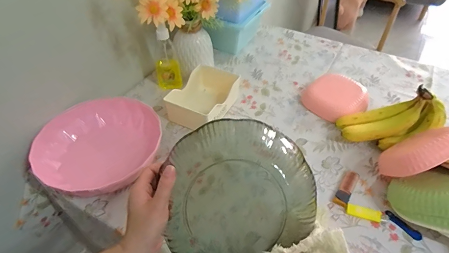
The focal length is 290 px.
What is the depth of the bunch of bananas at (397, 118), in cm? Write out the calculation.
Opposite edges: (345, 139), (440, 100)
Real size ~ 20.6 cm
Size in pixels = sqrt((440 - 345)**2 + (139 - 100)**2) = 103 px
Depth = focal length * real size / size in pixels = 290 * 20.6 / 103 = 58.0 cm
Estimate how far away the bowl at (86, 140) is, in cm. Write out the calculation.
Opposite edges: (31, 145), (159, 145)
Real size ~ 26.6 cm
Size in pixels = 159 - 31 = 128 px
Depth = focal length * real size / size in pixels = 290 * 26.6 / 128 = 60.3 cm
